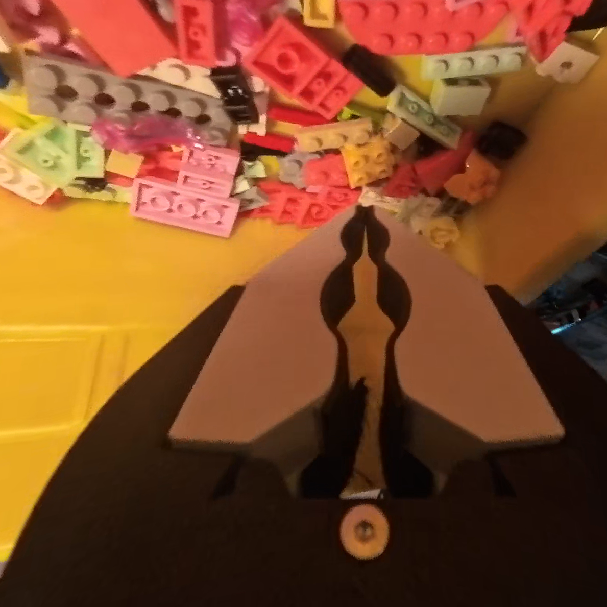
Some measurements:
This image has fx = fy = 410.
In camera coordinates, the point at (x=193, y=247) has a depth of 15.6 centimetres.
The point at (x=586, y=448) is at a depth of 6.0 centimetres.
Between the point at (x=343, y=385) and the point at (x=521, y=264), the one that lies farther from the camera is the point at (x=521, y=264).
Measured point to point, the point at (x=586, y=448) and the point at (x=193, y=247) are 13.3 centimetres apart.
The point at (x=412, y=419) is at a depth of 7.1 centimetres.
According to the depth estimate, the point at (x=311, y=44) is 9.9 centimetres from the camera.
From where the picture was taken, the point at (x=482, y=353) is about 7.7 centimetres away.
